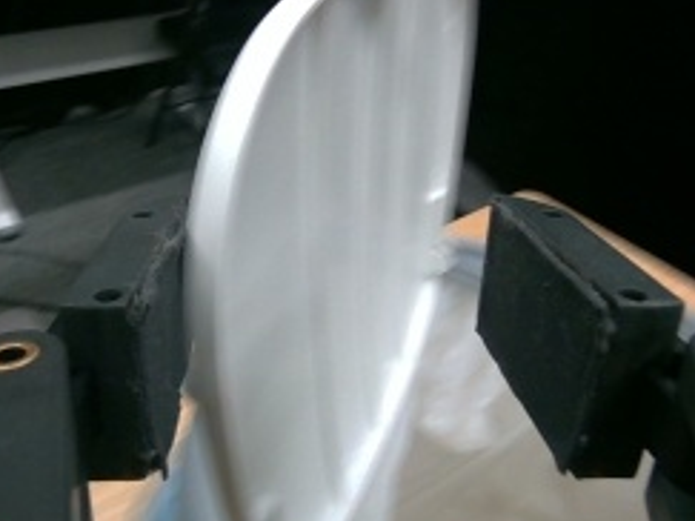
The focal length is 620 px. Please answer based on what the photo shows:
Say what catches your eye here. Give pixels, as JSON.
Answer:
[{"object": "lid", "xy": [336, 176]}]

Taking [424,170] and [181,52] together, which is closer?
[424,170]

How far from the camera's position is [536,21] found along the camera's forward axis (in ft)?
4.25

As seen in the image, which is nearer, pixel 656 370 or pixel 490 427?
pixel 656 370

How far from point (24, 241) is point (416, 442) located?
1600mm

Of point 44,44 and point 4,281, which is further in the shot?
point 44,44

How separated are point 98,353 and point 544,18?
1.37 metres

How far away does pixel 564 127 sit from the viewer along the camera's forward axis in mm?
1270

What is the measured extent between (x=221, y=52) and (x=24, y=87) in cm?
70.8

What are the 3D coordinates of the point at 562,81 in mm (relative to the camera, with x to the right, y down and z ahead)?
(422, -355, 1264)

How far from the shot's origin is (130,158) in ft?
6.51

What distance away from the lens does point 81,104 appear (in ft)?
6.96

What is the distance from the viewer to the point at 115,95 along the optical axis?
2192 millimetres

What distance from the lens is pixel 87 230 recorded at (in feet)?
5.49

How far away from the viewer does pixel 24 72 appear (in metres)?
1.74

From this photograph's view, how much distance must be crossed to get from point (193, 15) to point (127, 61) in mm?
293

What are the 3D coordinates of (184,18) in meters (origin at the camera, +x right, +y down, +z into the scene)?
(-0.492, -0.728, 1.821)

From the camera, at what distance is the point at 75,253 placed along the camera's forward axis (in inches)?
62.60
